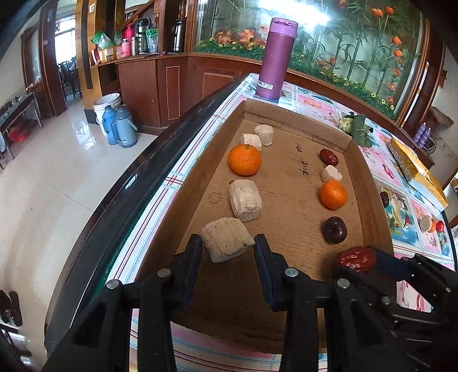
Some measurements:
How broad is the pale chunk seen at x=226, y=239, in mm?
Approx. 30mm
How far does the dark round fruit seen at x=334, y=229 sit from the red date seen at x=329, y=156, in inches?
Approx. 5.0in
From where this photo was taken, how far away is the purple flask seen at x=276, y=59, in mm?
Approx. 303mm
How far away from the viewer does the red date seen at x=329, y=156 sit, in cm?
Approx. 22.1cm
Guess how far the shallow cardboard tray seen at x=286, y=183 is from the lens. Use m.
Approx. 0.194m
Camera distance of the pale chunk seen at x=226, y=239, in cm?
Approx. 10.9cm
